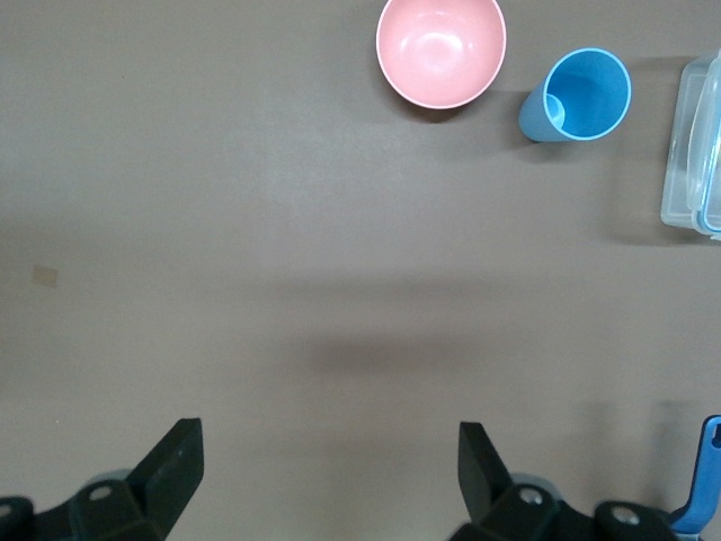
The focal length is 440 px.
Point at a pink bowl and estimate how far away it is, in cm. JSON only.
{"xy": [439, 47], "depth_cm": 49.3}
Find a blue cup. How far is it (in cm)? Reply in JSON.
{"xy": [581, 100], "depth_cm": 47.6}
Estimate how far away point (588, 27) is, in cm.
50.0
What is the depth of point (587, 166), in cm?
52.3
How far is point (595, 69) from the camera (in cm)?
42.8
